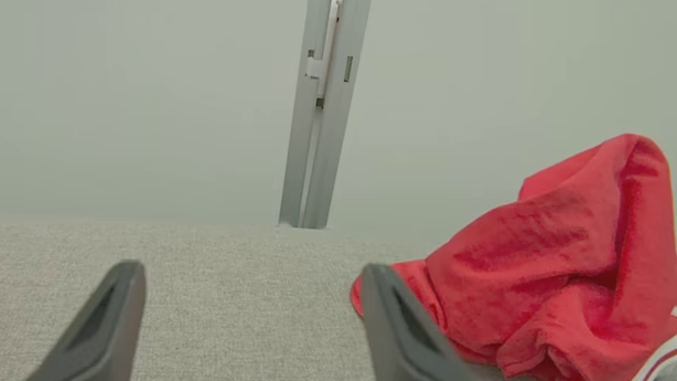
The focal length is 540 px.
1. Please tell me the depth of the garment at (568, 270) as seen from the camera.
Measured from the camera, the garment at (568, 270) is 32.1 cm away.
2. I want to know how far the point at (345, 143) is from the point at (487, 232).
The point at (345, 143) and the point at (487, 232) sit about 50.5 cm from each other.
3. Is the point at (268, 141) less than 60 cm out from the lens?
no
